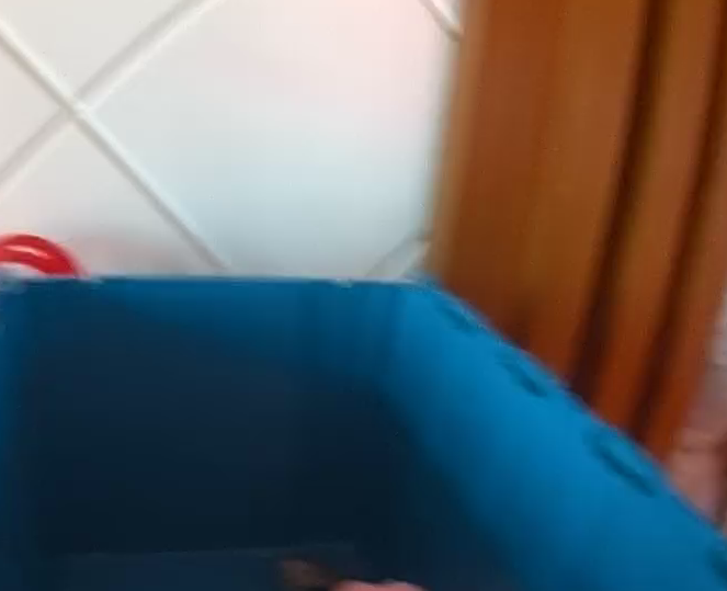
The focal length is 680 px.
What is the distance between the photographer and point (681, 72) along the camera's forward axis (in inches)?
30.82

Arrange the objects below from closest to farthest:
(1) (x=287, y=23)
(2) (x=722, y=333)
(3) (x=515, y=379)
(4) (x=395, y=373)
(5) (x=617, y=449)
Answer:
(5) (x=617, y=449)
(3) (x=515, y=379)
(4) (x=395, y=373)
(1) (x=287, y=23)
(2) (x=722, y=333)

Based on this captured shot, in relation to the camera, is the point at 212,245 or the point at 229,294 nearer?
the point at 229,294

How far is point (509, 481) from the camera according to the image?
45.4cm

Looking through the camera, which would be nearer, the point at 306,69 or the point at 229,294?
the point at 229,294

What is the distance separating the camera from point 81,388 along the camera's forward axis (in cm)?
57.5

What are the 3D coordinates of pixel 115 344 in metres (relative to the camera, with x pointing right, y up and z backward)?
(-0.221, -0.040, -0.577)

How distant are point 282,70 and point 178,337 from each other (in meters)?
0.364

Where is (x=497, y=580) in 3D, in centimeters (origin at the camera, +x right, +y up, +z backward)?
(9.9, -20.1, -44.7)

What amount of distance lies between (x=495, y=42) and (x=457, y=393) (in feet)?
1.410

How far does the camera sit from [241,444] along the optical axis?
0.634 metres

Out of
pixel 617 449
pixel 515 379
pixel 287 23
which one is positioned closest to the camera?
pixel 617 449

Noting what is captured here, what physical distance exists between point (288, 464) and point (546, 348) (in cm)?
38.9

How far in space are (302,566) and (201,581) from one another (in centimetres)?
10.4

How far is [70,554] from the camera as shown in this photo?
60.0cm

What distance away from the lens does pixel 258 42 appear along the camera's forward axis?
75.5 cm

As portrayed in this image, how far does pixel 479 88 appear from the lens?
0.748 meters

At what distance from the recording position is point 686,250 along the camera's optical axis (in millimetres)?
913

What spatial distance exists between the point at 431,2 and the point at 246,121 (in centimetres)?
28.3

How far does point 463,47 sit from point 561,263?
290 mm

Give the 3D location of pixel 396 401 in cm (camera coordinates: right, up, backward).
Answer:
(3.2, -10.1, -64.1)

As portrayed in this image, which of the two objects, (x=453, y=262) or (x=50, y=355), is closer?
(x=50, y=355)

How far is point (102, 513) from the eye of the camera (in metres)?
0.604
